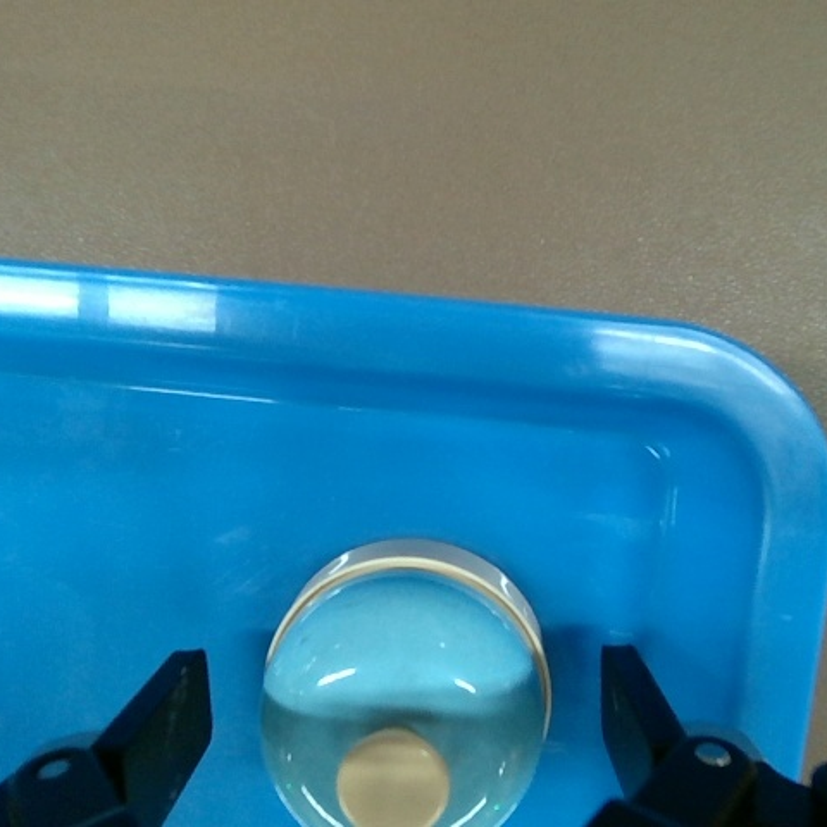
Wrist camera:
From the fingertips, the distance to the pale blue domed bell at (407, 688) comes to 1.7 in.
